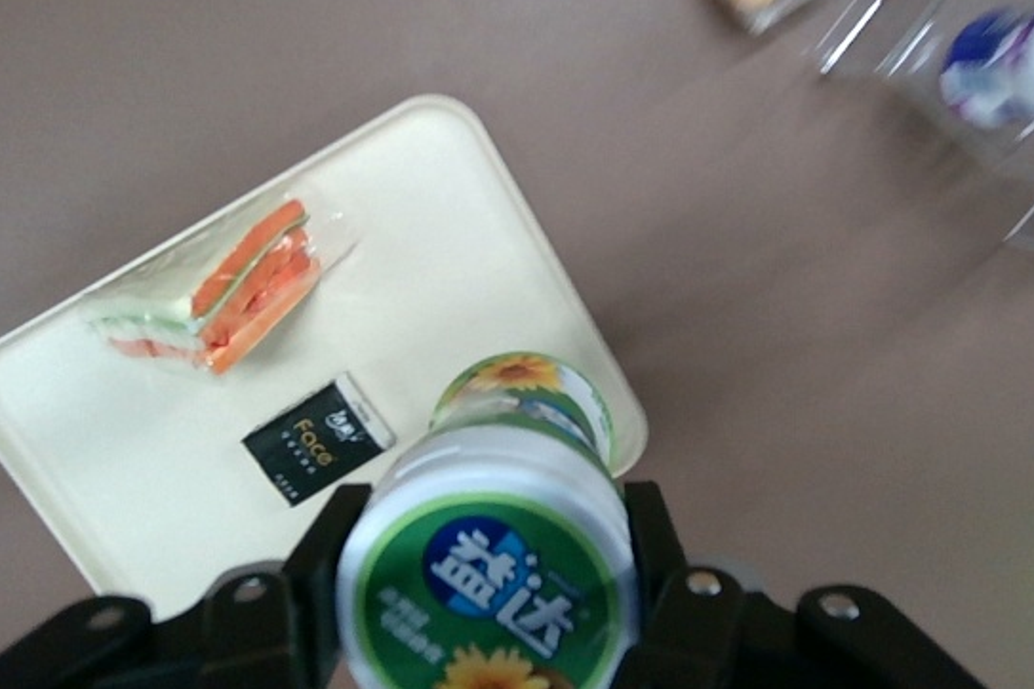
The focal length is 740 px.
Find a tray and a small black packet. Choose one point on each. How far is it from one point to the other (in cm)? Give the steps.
Tray: at (124, 448), depth ≈ 47.5 cm
Small black packet: at (332, 433), depth ≈ 44.3 cm
Gap in the image plane ≈ 14.7 cm
Depth gap = 47.5 - 44.3 = 3.2 cm
Straight-line distance = √(gap in the image plane² + depth gap²) = √(14.7² + 3.2²) = 15.0 cm
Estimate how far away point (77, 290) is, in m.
0.458
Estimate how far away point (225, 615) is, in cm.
10.0
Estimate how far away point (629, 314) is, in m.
0.458
